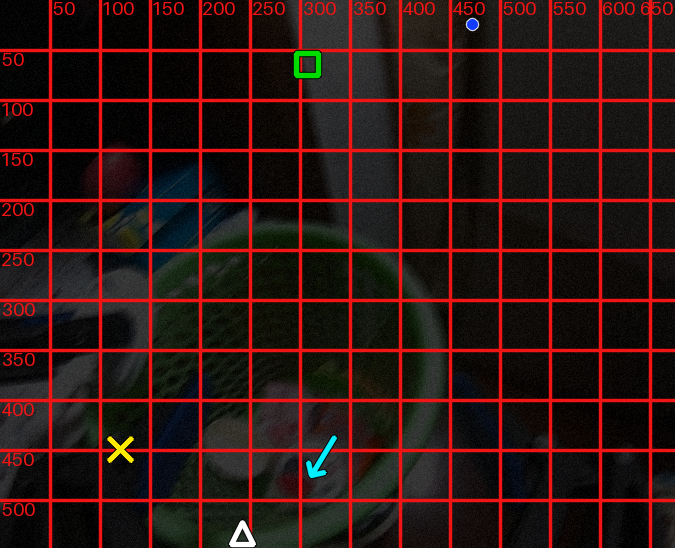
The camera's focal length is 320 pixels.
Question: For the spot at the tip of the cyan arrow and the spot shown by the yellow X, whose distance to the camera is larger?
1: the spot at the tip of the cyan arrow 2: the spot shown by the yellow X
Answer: 1: the spot at the tip of the cyan arrow

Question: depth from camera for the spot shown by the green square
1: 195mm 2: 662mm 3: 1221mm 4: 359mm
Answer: 4: 359mm

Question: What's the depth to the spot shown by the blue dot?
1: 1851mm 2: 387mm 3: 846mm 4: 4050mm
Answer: 2: 387mm

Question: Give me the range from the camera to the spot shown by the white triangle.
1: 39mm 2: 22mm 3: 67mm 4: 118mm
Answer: 4: 118mm

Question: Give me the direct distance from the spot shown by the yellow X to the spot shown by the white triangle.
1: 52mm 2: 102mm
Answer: 2: 102mm

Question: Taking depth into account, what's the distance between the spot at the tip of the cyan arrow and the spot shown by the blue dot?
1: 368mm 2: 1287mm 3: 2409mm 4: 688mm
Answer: 4: 688mm

